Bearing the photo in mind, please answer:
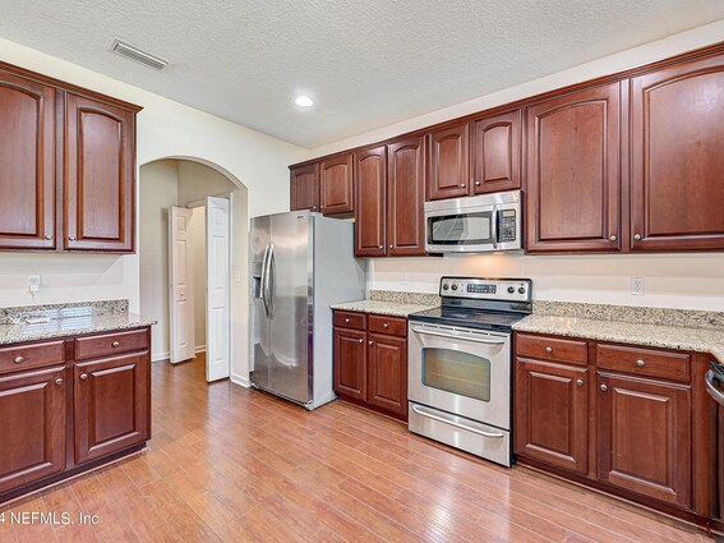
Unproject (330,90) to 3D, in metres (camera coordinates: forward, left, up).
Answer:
(2.89, 0.26, 1.47)

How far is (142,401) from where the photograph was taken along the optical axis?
2430mm

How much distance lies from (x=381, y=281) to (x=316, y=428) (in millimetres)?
1555

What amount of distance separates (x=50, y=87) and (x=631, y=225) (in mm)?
3648

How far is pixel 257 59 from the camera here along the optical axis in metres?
2.45

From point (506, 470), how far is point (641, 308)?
1.37 meters

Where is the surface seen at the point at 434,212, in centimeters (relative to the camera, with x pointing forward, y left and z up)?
(292, -60, 48)

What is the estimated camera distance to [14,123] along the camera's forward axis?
2127 millimetres

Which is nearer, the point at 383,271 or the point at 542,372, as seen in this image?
the point at 542,372

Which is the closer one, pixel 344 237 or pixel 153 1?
pixel 153 1

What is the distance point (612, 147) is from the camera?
7.08 ft

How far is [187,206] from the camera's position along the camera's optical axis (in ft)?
15.3

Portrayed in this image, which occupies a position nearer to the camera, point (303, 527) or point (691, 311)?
point (303, 527)

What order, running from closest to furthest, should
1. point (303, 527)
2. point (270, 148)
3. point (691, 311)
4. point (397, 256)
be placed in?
point (303, 527) → point (691, 311) → point (397, 256) → point (270, 148)

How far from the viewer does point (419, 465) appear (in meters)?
2.35

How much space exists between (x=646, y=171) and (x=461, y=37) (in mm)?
1370

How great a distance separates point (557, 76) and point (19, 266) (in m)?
3.99

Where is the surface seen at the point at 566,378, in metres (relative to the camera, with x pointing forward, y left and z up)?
(2.08, -1.21, -0.63)

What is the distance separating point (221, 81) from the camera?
275cm

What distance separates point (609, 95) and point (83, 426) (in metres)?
3.79

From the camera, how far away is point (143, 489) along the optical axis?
210 cm

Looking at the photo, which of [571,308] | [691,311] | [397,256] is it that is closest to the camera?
[691,311]

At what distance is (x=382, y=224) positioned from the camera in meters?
3.30
